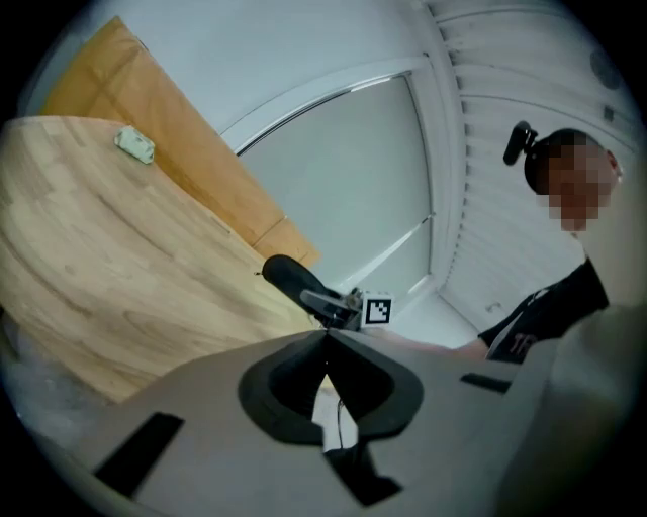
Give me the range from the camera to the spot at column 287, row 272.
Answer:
Roughly 1.0 ft.
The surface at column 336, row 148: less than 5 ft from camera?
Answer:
Yes.
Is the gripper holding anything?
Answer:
No, there is nothing visible between the gripper's black fingers.
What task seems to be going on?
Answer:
Possibly collecting demonstrations with a hand-held gripper.
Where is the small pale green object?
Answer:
The small pale green object is on the wooden tabletop, near its edge.
